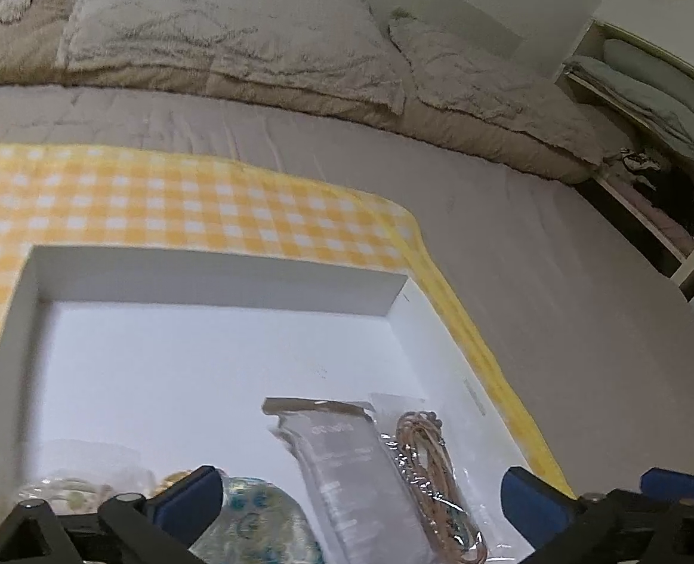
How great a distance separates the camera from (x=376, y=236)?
0.538 metres

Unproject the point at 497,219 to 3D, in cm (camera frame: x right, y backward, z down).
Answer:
(26.8, -77.2, -11.9)

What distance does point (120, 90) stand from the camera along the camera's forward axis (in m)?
0.646

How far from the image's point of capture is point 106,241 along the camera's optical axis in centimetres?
35.1

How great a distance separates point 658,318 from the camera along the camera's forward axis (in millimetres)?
759

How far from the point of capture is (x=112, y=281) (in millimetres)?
289

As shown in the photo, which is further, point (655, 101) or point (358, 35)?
point (655, 101)

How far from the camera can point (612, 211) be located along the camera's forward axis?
122.6 cm

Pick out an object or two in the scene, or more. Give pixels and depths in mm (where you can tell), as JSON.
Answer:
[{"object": "shallow white box", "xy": [22, 314], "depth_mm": 228}, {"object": "open wardrobe", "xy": [679, 129], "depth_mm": 946}, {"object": "bagged tan cord", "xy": [440, 487]}, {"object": "grey sachet", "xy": [339, 469], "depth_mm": 235}]

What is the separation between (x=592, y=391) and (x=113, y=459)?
19.85 inches

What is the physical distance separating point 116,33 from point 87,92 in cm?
11.8

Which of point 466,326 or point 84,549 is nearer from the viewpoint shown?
point 84,549

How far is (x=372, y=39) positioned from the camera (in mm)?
893

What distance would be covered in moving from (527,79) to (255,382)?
1248mm

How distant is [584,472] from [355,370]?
0.244m

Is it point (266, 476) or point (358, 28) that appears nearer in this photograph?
point (266, 476)

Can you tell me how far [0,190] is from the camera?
1.140 ft

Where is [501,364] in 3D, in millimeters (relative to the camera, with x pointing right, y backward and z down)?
(160, -437, 82)
